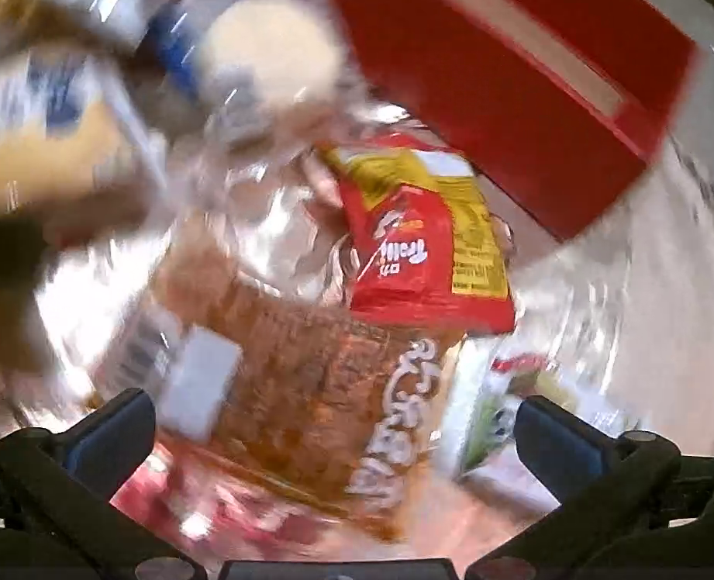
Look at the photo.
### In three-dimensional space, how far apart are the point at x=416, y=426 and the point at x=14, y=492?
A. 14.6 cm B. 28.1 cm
A.

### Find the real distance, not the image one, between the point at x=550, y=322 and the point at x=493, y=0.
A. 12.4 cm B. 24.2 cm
B.

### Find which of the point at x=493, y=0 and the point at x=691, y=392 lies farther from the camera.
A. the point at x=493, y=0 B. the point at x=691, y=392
A.

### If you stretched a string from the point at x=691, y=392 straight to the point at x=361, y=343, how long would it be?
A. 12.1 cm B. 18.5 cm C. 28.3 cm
B.

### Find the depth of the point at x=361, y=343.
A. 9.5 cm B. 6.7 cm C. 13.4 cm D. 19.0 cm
D.

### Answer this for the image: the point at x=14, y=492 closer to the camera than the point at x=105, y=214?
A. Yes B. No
A.

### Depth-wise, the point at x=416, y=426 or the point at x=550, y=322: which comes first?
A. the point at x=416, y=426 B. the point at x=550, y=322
A.

